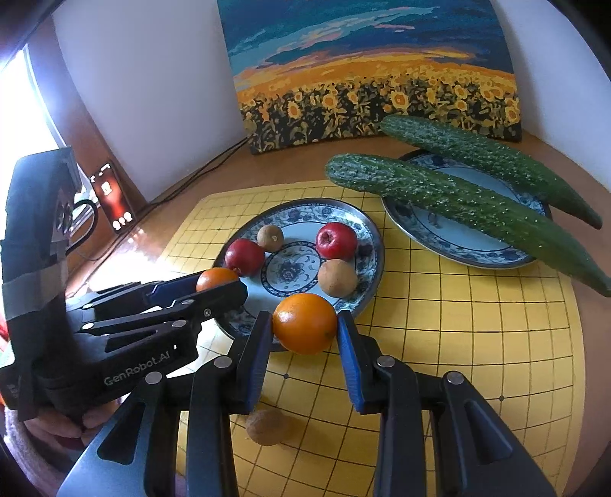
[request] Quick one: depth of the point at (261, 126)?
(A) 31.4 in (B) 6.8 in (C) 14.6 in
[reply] (C)
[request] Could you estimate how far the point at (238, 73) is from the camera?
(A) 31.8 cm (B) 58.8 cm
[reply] (A)
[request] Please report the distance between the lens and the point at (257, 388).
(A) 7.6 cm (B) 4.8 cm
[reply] (A)
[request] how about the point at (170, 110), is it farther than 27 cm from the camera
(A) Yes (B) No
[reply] (A)
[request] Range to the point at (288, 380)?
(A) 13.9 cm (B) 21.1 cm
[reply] (A)
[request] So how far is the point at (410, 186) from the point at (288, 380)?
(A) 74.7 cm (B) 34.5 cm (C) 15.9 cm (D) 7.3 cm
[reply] (C)
